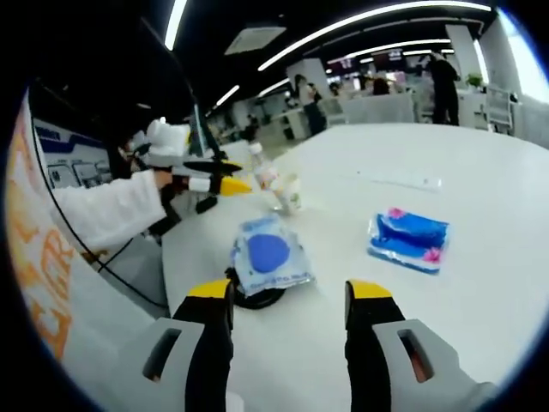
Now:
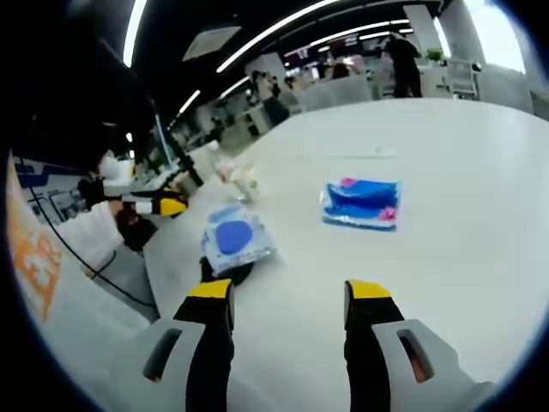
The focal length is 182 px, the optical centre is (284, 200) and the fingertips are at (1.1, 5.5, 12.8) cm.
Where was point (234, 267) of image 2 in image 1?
[267, 289]
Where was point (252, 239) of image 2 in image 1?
[289, 259]
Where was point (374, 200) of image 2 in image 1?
[422, 239]
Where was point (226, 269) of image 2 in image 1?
[259, 291]
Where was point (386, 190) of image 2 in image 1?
[435, 231]
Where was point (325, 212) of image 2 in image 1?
[371, 243]
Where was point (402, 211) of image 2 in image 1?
[449, 254]
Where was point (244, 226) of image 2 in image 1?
[280, 242]
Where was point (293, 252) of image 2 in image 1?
[333, 283]
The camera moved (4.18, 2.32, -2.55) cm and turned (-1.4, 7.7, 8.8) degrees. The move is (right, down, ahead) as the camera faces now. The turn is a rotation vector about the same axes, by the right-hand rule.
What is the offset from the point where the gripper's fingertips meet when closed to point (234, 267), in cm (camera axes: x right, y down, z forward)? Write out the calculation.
Same point in image 1: (267, 289)
Lens distortion: too large to triangulate
Depth ≈ 28.4 cm
Right of the camera ≈ -8.4 cm
Down from the camera ≈ 11.3 cm
From the fingertips = (right, down, depth) - fingertips = (-8.4, 11.3, 28.4) - (1.1, 5.5, 12.8) = (-9.5, 5.8, 15.6) cm
Between the fingers? no
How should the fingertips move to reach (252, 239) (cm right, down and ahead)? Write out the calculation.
Same point in image 1: (289, 259)
Lens distortion: too large to triangulate
Depth ≈ 32.2 cm
Right of the camera ≈ -5.8 cm
Down from the camera ≈ 7.0 cm
From the fingertips = (right, down, depth) - fingertips = (-5.8, 7.0, 32.2) - (1.1, 5.5, 12.8) = (-6.9, 1.5, 19.4) cm
Between the fingers? no
